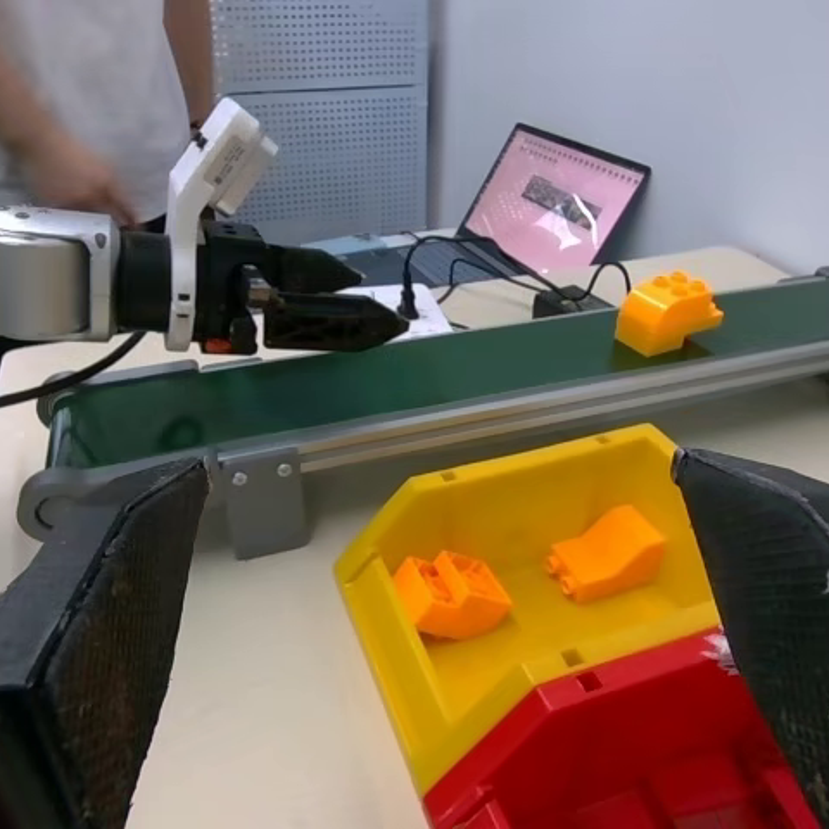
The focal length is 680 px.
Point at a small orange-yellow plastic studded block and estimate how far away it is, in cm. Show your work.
Pixel: (665, 310)
Opposite edges: (617, 339), (708, 290)
Span in the image = sqrt((708 - 617)^2 + (339 - 290)^2) = 103 px
True span: about 6.2 cm
Depth = focal length * true span / span in the image = 680 * 6.2 / 103 = 40.9 cm
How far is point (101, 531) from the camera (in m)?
0.073
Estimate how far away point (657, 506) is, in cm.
34.5
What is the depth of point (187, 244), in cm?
31.4
